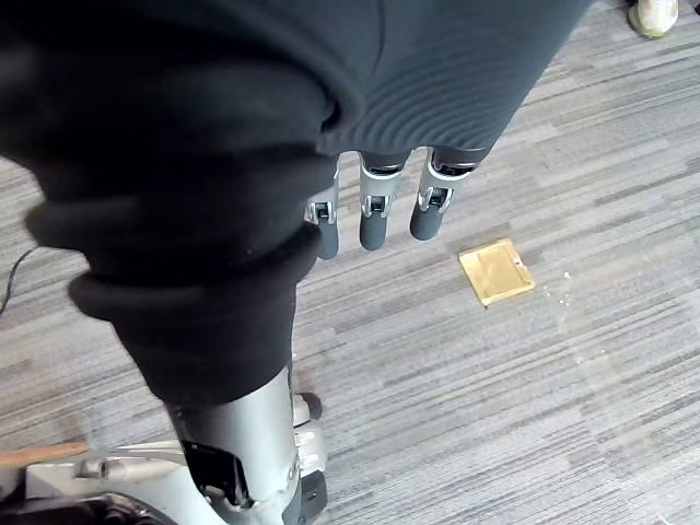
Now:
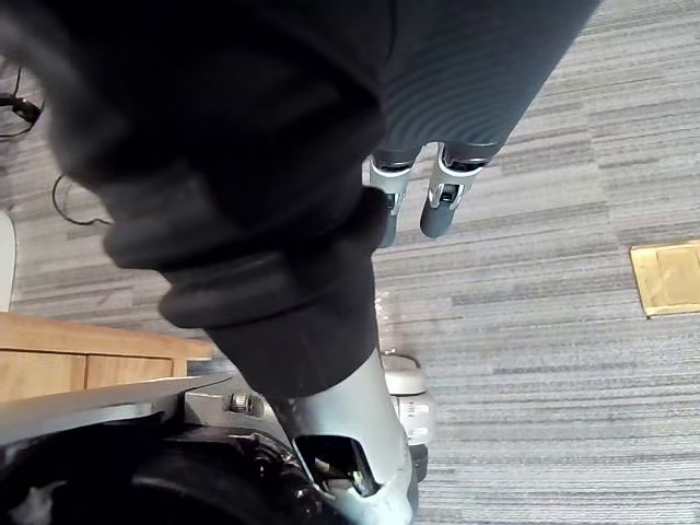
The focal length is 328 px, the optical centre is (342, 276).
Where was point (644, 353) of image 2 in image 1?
[492, 337]
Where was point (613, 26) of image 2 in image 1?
hidden
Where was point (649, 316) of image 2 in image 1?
[486, 306]
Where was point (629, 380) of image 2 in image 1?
[487, 362]
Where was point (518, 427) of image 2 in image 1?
[414, 430]
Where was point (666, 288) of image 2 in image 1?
[492, 281]
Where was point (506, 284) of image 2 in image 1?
[375, 305]
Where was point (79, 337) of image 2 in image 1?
out of view
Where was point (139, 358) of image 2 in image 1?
out of view
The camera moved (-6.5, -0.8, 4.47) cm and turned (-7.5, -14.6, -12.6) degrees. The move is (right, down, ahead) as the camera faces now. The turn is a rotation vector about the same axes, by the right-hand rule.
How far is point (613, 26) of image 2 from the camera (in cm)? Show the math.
In image 1: hidden, so can't triangulate
Estimated depth: about 63.4 cm
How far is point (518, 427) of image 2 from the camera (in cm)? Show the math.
In image 1: (414, 430)
Lens distortion: small
Corrected for the turn = (414, 430) rotated by (7.5, 14.6, 12.6) degrees = (468, 411)
Disparity in x = 468 - 518 = -50 px
Pixels from centre = 468 - 342 = 126 px
Depth = (focal length * move right - pixels from centre * move ahead) / disparity = (328 * (-6.5) - 126 * 4.47) / (-50) = (-2132 - 563.22) / (-50) = -2695.22 / (-50) = 53.9 cm
